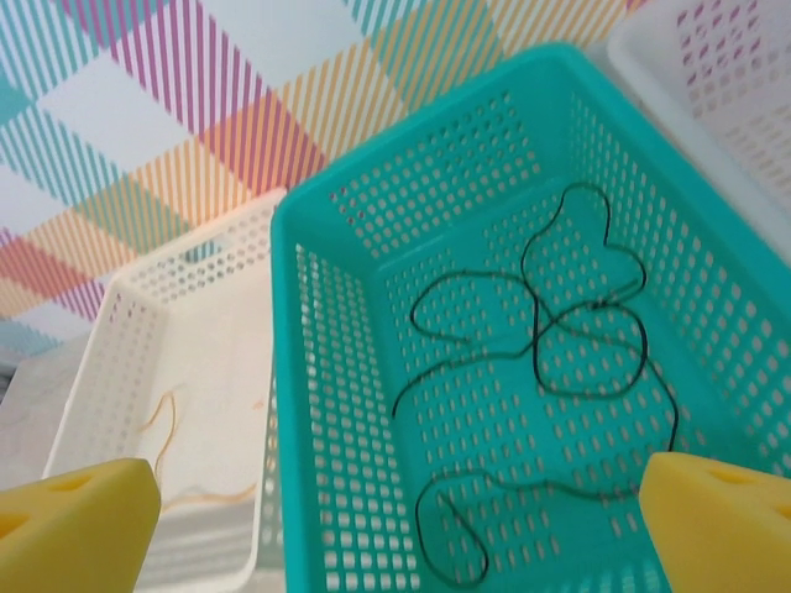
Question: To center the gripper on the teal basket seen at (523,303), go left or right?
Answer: right

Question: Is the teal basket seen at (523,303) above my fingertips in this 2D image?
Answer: yes

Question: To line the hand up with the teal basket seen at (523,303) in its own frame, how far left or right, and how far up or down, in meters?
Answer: 0.098 right, 0.093 down

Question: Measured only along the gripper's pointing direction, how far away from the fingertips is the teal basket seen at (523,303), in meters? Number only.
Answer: 0.260

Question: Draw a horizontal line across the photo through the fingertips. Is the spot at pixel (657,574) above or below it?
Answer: below

